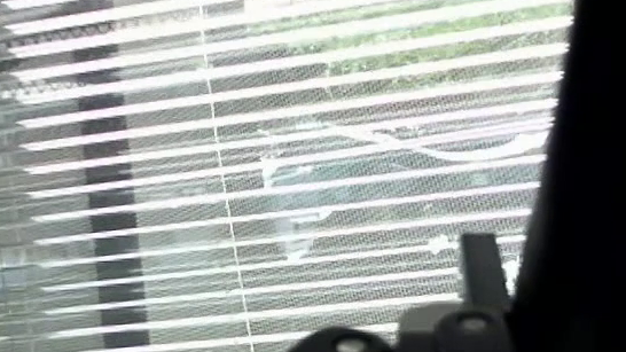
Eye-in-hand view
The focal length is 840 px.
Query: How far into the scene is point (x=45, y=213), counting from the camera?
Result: Around 81.6 centimetres.
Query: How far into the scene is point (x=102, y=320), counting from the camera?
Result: Around 80.5 centimetres.
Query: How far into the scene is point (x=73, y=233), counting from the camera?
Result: Around 80.9 centimetres.
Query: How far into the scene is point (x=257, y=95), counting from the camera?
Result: Around 75.5 centimetres.
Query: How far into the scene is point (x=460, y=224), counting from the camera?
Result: Around 70.0 centimetres.
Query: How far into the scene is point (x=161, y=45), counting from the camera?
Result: Around 77.8 centimetres.
